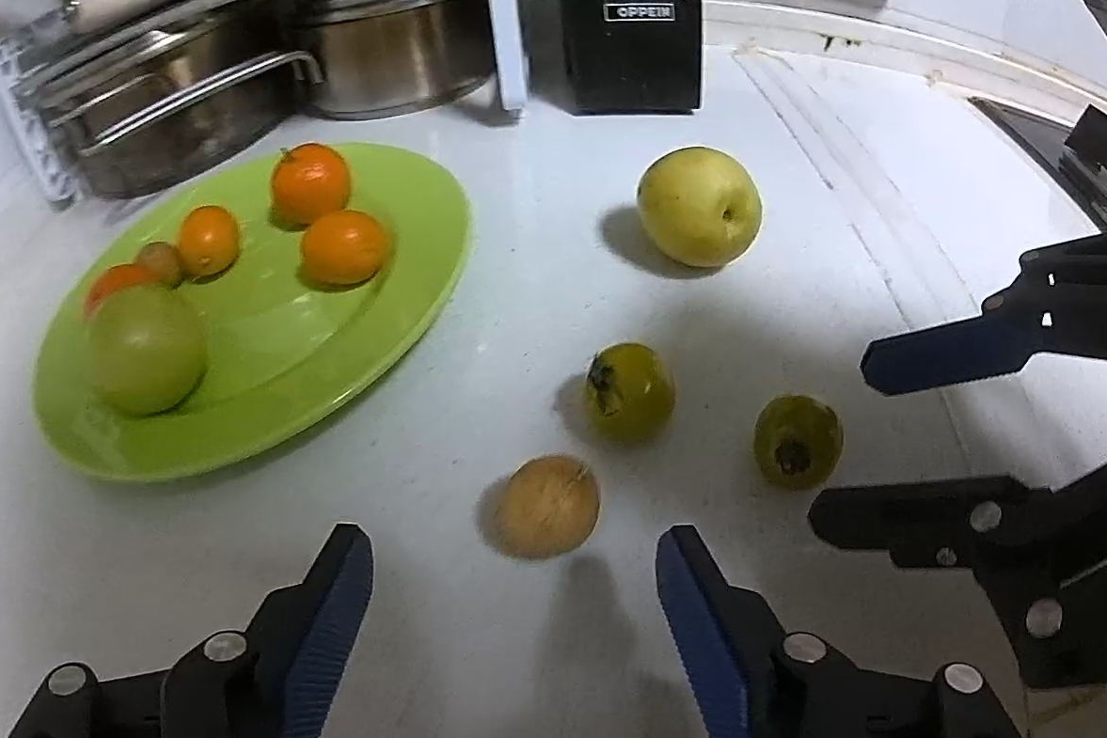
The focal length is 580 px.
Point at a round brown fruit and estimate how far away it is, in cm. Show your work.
Position in the image: (545, 507)
Endpoints: (487, 508), (600, 508)
Size in the image = 600 - 487 = 113 px
Real size ~ 2.9 cm
Distance = focal length * real size / size in the image = 580 * 2.9 / 113 = 14.9 cm
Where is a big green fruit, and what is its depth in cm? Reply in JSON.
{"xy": [147, 352], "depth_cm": 17.3}
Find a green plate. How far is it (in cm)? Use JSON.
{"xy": [326, 400], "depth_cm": 17.4}
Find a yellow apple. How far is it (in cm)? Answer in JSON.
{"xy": [700, 208], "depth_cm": 20.0}
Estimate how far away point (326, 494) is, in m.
0.17
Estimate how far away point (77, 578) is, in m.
0.16
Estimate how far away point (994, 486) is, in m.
0.08
